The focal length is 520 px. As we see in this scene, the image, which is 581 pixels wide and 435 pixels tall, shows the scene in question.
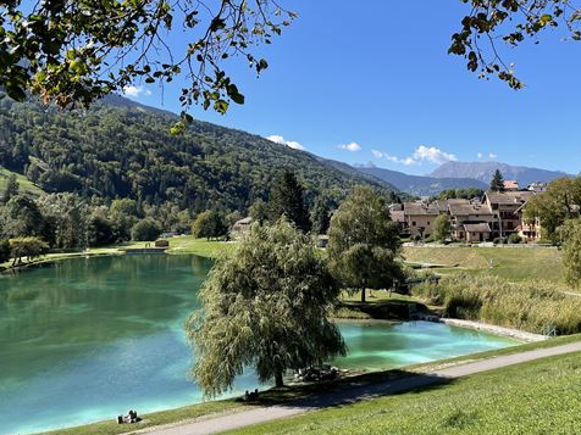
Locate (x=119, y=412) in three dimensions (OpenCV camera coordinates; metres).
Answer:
(-8.14, 9.29, 25.57)

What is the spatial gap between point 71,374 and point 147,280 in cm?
4747

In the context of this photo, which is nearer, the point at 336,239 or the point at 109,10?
the point at 109,10

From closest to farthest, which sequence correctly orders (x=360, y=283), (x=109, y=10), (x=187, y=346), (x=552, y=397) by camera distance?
(x=109, y=10) → (x=552, y=397) → (x=187, y=346) → (x=360, y=283)

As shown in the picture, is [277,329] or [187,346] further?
[187,346]

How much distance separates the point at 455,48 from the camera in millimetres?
4114

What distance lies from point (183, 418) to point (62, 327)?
93.6ft

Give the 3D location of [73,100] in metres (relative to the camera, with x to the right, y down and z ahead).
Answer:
(-2.01, -1.10, 4.91)

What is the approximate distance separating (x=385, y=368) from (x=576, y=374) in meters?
18.7

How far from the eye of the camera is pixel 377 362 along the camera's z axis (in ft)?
108

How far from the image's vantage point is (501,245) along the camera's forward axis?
77.9 metres

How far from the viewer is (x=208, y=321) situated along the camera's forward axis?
2487 cm

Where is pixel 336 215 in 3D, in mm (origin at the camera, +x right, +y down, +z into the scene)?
(4557, -251, 50979)

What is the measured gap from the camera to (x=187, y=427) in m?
20.2

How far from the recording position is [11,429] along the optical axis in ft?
79.2

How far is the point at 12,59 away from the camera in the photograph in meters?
3.22

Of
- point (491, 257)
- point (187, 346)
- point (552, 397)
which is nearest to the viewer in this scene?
point (552, 397)

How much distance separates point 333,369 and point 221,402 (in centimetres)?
681

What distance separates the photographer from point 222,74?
5.24 m

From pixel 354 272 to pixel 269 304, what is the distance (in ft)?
79.7

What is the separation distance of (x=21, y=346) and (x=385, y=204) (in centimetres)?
3387

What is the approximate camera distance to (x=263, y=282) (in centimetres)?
2644
